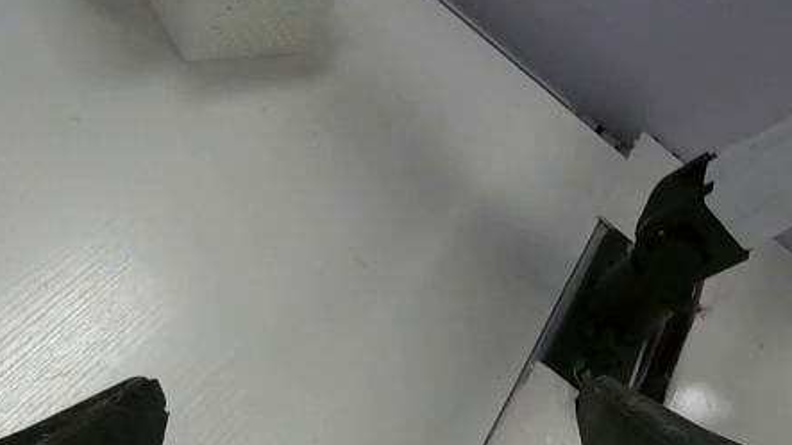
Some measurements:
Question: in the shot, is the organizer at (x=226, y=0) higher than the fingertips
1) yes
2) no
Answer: 1

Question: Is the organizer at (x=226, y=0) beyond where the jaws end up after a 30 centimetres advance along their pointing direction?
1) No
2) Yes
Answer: 2

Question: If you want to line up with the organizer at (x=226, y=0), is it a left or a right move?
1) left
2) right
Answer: 1

